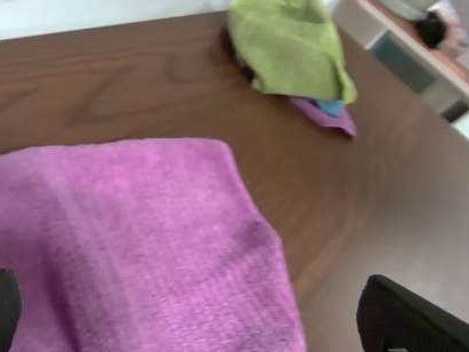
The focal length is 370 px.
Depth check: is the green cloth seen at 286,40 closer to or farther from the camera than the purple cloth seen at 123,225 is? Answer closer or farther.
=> Farther
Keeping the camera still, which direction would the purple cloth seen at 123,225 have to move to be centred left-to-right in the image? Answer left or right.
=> Right
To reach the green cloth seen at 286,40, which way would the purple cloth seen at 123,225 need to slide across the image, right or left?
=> Right
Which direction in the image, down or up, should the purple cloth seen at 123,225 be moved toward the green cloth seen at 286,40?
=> Up
